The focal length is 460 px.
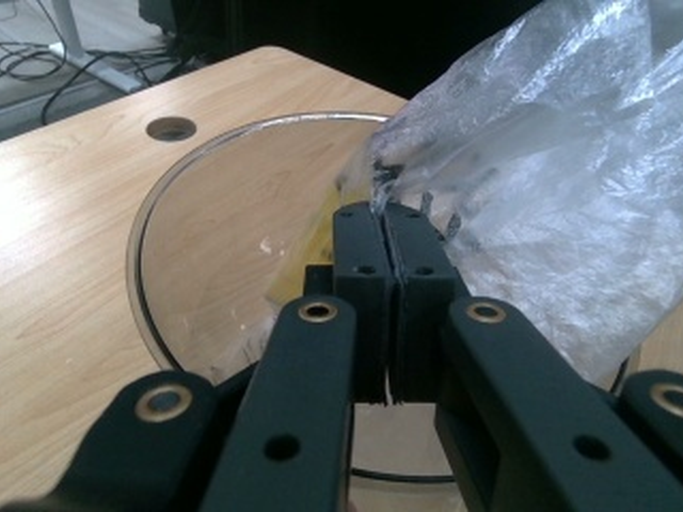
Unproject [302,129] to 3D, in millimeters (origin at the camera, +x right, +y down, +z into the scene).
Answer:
(-18, -58, 211)

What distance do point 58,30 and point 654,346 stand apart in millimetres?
2066

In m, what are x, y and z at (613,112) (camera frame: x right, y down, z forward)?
(0.075, -0.040, 0.126)

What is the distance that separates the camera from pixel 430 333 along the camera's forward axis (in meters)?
0.085

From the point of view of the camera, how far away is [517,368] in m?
0.061

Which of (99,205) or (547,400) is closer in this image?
(547,400)

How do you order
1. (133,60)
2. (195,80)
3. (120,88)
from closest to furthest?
(195,80), (120,88), (133,60)

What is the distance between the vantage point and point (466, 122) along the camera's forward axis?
0.437 ft

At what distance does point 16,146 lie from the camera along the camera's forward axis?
1.391 feet

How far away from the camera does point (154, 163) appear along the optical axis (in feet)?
1.410

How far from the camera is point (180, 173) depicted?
17.0 cm

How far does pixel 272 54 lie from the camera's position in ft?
2.063

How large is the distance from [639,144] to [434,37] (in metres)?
1.081

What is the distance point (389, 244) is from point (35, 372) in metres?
0.267

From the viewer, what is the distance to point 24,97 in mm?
1576

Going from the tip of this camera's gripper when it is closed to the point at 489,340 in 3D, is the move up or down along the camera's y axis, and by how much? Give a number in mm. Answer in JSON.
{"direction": "down", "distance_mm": 17}

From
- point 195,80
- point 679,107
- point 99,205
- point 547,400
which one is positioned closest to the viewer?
point 547,400

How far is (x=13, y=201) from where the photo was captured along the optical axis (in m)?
0.372

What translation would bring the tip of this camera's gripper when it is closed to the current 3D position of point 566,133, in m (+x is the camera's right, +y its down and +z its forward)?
(0.057, -0.030, 0.020)

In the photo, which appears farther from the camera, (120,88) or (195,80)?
(120,88)

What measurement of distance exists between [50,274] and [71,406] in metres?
0.109

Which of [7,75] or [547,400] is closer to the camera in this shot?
[547,400]

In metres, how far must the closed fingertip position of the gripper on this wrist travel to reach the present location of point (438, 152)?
0.043

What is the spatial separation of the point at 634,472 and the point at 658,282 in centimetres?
9.5

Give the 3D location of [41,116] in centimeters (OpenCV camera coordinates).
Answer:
(-98.5, -46.0, 152.5)

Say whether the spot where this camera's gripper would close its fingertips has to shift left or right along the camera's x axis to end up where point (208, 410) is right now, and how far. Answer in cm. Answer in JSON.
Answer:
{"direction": "left", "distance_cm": 2.3}

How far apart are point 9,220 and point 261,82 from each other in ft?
1.061
